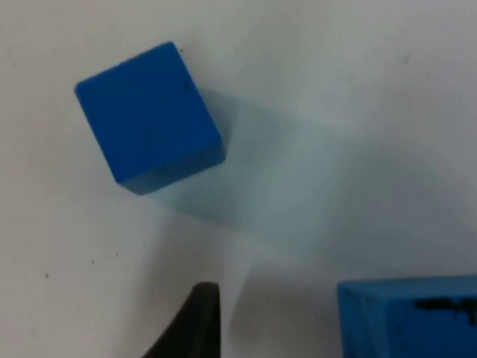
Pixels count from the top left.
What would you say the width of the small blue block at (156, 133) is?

1.1 inches

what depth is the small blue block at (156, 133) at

4.4 inches

